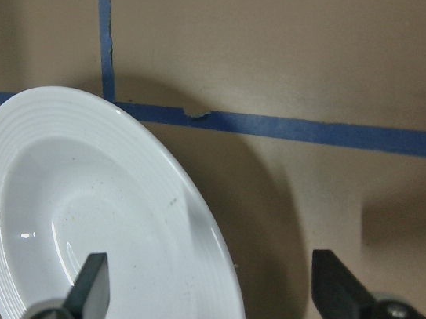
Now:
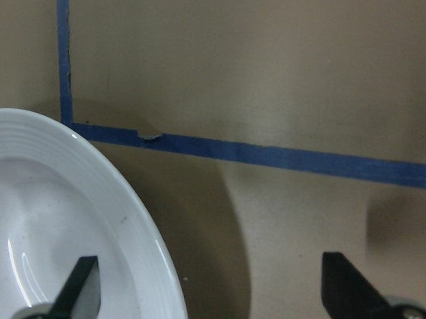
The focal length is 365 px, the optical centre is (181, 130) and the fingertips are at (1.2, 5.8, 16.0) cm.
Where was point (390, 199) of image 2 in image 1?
out of view
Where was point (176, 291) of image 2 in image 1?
[231, 277]
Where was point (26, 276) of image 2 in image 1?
[69, 257]
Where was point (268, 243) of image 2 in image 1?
[330, 229]
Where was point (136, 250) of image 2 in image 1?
[186, 234]
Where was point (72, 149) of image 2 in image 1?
[117, 128]
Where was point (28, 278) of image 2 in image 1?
[72, 260]
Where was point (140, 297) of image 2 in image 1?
[190, 283]
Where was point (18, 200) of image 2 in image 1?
[61, 181]
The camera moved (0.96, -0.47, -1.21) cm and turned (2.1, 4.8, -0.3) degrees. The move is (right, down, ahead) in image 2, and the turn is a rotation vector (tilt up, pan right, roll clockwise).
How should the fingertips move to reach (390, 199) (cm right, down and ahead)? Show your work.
Match in image 1: out of view, so can't triangulate
Depth ≈ 14.9 cm
Right of the camera = (x − centre x) × depth ÷ focal length = (390 − 181) × 14.9 ÷ 365 = 8.5 cm
Down from the camera = (y − centre y) × depth ÷ focal length = (199 − 130) × 14.9 ÷ 365 = 2.8 cm
From the fingertips = (right, down, depth) − fingertips = (8.5, 2.8, 14.9) − (1.2, 5.8, 16.0) = (7.3, -3.0, -1.1) cm
Is that point where the fingertips would close? no
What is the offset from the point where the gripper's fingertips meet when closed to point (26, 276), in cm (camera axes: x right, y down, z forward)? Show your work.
Match in image 1: (69, 257)
Lens distortion: small
With the camera's turn undone = (69, 257) rotated by (-2.1, -4.8, 0.3) degrees = (32, 276)
Shift in x = 32 − 26 = 6 px, too small to triangulate
Depth ≈ 26.5 cm
Right of the camera = (x − centre x) × depth ÷ focal length = (26 − 181) × 26.5 ÷ 365 = -11.3 cm
Down from the camera = (y − centre y) × depth ÷ focal length = (276 − 130) × 26.5 ÷ 365 = 10.6 cm
From the fingertips = (right, down, depth) − fingertips = (-11.3, 10.6, 26.5) − (1.2, 5.8, 16.0) = (-12.5, 4.8, 10.5) cm
Is that point where the fingertips would close? no
